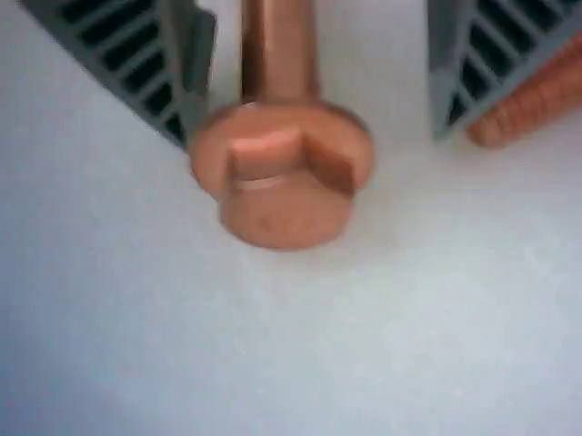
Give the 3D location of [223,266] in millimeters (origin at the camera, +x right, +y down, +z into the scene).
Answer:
(-17, 16, 122)

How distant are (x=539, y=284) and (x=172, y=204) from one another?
114mm

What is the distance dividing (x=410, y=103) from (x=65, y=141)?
0.084 m

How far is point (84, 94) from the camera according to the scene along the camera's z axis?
0.096m

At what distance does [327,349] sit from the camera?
0.141 m

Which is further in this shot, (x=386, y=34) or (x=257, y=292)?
(x=257, y=292)

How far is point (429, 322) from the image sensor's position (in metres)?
0.135

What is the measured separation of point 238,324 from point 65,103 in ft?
0.268

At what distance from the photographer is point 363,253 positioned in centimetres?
12.3

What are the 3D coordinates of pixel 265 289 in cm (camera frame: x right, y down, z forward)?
(-0.5, 2.4, 12.7)

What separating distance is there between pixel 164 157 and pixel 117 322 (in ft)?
0.213

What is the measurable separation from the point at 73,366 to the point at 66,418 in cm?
3.0

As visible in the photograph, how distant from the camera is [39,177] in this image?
0.107 meters

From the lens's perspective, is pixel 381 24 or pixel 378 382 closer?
pixel 381 24

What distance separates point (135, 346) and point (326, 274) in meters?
0.072

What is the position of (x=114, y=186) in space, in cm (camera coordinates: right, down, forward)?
(-4.3, -0.7, 10.8)

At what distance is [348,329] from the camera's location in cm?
13.6

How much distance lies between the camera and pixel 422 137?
4.08 inches

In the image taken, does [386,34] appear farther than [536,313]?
No

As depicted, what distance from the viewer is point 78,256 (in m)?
0.122

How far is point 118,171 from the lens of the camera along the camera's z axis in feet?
0.347
